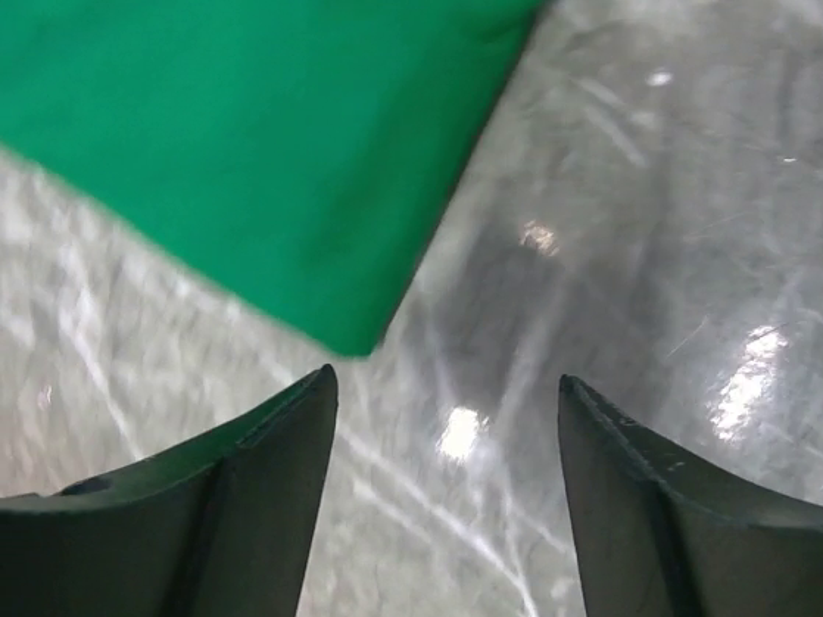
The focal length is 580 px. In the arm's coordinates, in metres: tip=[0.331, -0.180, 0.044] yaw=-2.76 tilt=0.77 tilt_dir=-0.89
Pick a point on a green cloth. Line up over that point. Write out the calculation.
Green cloth: at (280, 120)
Spot straight below the gripper: (480, 360)
Offset right in the image ≈ -0.057 m
Offset up in the image ≈ 0.072 m
Image right, in the arm's axes = (cos(yaw), sin(yaw)) = (cos(-2.76), sin(-2.76)) = (-0.928, -0.372)
Image up, in the arm's axes = (-sin(yaw), cos(yaw)) = (0.372, -0.928)
Move = offset right × image right + offset up × image up = -0.057 × (-0.928, -0.372) + 0.072 × (0.372, -0.928) = (0.080, -0.046) m
New position = tip + move = (0.331, -0.180) + (0.080, -0.046) = (0.411, -0.226) m
Distance to move = √(0.080² + (-0.046)²) = 0.092 m
Lined up before the move (within 0.02 m)? 0.092 ≥ 0.02, so no
